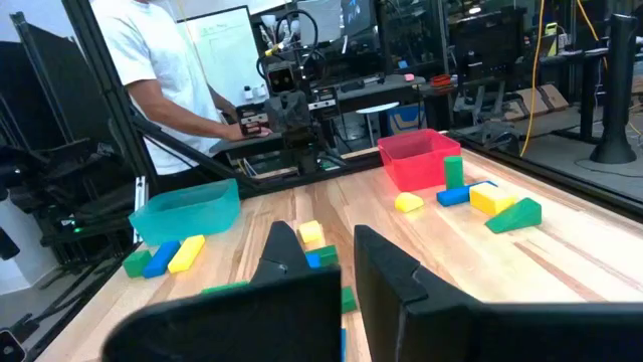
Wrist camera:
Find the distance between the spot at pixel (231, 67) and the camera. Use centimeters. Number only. 311.4
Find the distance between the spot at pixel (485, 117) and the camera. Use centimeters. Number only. 322.7
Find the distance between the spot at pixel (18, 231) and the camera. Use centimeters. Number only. 254.4
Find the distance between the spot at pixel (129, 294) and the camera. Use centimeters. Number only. 47.5
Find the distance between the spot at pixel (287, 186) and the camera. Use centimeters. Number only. 77.5
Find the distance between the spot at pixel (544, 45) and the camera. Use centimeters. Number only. 244.3
